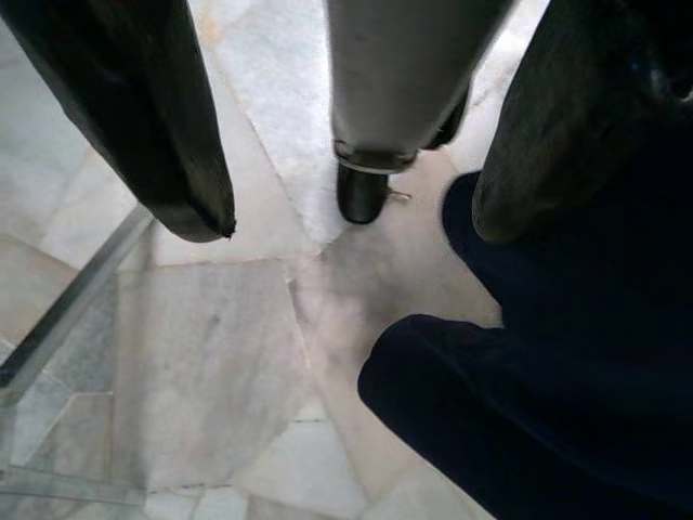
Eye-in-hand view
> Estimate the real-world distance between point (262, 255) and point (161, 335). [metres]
Approx. 0.180 m
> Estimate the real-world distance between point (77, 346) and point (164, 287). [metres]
Approx. 0.144 m
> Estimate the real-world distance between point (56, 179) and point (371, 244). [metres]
Approx. 0.444 m
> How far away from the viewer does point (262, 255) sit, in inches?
Approx. 23.6 in
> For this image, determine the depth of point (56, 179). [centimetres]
Approx. 59.2 cm
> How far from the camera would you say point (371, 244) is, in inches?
Approx. 23.6 in
